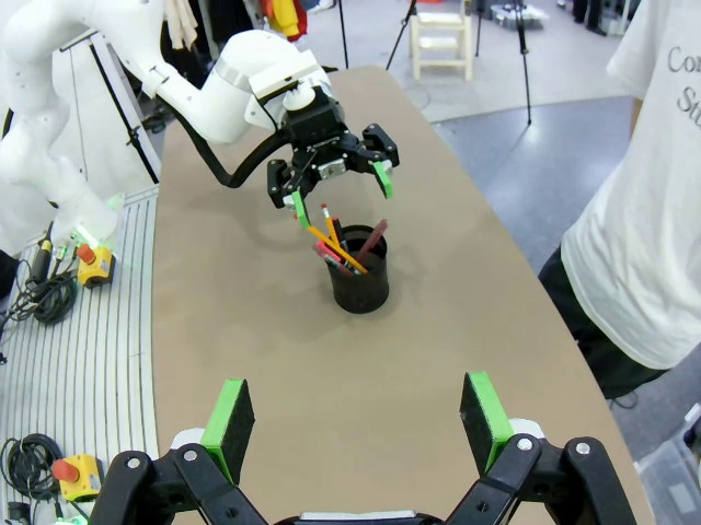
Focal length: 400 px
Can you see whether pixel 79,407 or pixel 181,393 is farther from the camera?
pixel 79,407
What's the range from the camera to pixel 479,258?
59.6 cm
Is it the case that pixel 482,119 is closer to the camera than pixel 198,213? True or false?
false
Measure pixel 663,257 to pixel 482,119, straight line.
213.8 cm
